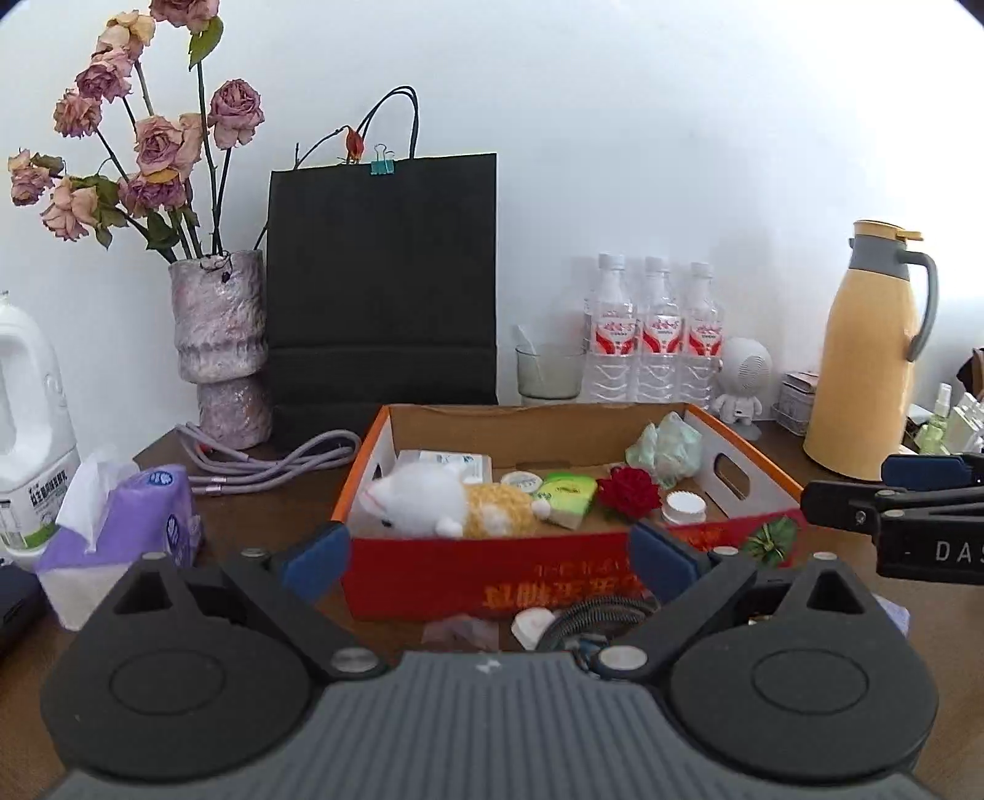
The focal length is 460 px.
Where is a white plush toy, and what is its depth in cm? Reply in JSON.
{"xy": [422, 498], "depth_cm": 24.1}
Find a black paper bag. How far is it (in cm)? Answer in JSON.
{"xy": [380, 268], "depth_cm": 44.2}
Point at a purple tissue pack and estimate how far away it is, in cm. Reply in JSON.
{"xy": [152, 515], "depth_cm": 24.2}
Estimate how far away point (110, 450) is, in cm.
26.2
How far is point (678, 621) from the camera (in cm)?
6.8
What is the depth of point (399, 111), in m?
0.472
